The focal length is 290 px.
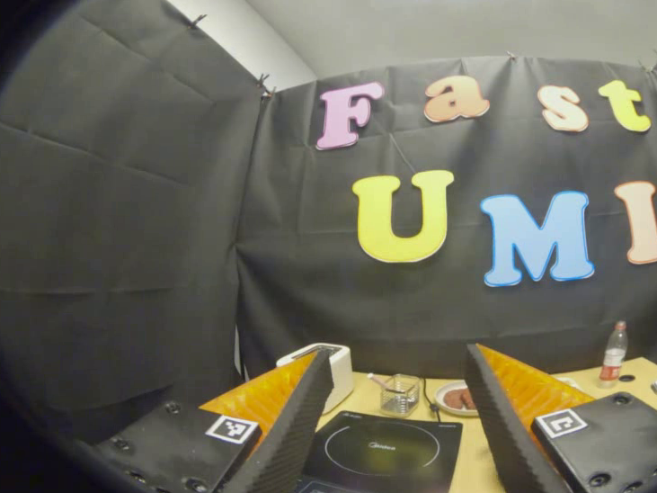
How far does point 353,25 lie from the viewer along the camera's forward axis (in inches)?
66.57

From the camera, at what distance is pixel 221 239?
111.7cm

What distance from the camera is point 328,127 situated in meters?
1.146

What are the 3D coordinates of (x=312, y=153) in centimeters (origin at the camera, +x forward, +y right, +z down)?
(114.3, -7.9, -43.5)

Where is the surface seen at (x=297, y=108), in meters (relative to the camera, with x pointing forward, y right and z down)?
(1.247, -0.178, -0.747)

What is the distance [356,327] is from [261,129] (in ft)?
3.662

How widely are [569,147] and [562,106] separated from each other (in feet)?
0.713

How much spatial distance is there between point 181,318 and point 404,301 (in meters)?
0.772

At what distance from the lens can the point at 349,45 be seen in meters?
1.944

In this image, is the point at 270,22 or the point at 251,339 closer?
the point at 251,339

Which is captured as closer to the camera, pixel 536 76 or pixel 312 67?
pixel 536 76

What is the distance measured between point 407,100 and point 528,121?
49.6cm

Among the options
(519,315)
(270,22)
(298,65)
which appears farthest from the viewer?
(298,65)

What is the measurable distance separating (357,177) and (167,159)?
2.347 feet

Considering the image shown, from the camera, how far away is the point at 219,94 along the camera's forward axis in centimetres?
107.4

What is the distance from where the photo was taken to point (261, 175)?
4.054 feet

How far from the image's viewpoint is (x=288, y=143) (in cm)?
122.2

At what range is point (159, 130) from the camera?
82.7 cm

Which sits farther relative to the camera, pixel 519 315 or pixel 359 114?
pixel 359 114

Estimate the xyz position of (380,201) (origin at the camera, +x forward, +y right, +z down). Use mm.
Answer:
(964, 177, -177)

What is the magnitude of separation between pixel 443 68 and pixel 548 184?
73.1 cm

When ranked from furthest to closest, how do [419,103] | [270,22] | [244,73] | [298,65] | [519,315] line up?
1. [298,65]
2. [270,22]
3. [244,73]
4. [419,103]
5. [519,315]

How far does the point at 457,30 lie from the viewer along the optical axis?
1.473 meters
